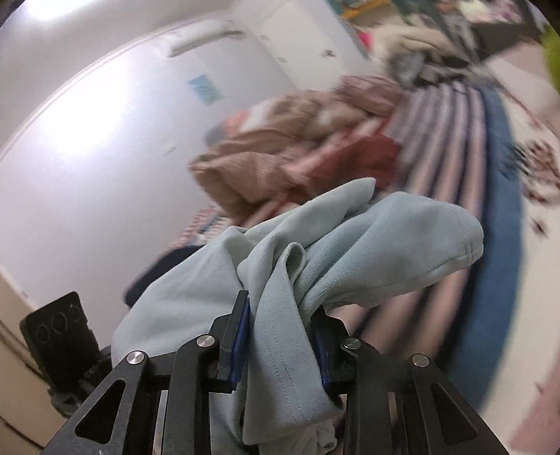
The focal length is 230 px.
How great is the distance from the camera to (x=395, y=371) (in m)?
0.059

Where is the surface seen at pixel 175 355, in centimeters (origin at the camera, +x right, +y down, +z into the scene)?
(-3.6, 4.4, 6.6)

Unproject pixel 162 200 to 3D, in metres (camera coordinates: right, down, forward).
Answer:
(-1.213, -0.288, 2.183)

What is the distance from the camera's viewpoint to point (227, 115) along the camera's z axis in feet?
8.486

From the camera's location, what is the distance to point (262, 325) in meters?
0.089

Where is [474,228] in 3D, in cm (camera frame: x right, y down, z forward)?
(10.4, -0.1, 9.2)

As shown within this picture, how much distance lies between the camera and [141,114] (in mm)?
1972

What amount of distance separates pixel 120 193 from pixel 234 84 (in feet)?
6.450

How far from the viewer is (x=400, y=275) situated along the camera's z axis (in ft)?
0.329

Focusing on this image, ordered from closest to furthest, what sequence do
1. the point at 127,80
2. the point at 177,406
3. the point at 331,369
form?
the point at 177,406 → the point at 331,369 → the point at 127,80

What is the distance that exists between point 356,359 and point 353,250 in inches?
2.10

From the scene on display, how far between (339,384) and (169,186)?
8.215ft

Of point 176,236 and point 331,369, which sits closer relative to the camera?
point 331,369

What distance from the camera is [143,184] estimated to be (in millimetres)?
2052

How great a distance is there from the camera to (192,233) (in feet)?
3.435

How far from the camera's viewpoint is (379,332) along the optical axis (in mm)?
270

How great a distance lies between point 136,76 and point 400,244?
117.76 inches

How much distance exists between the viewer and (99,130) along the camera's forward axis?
171.0cm

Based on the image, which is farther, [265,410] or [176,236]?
[176,236]

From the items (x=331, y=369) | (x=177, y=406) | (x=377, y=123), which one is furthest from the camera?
(x=377, y=123)

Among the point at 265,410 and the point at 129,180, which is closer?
the point at 265,410

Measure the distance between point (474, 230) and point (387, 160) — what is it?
17.99 inches

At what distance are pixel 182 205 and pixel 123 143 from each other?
3.162ft
